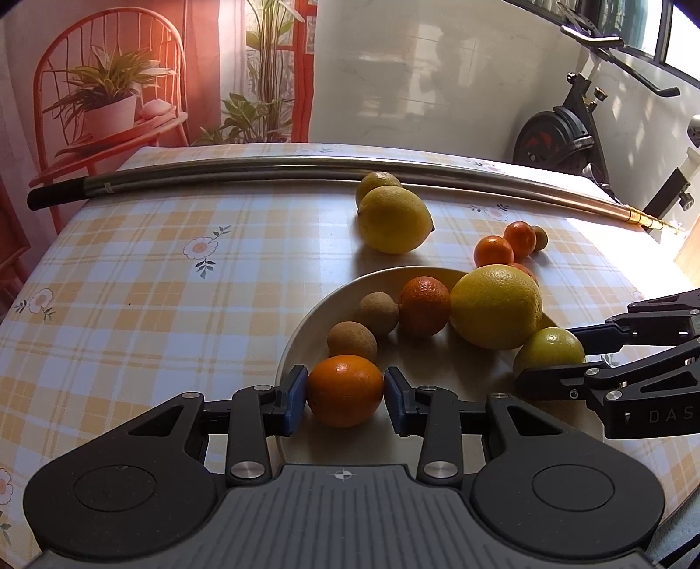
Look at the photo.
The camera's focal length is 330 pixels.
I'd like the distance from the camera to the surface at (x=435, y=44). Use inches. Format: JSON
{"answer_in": 41}
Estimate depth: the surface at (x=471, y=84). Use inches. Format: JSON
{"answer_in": 46}
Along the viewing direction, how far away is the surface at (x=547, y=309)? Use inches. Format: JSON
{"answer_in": 10}
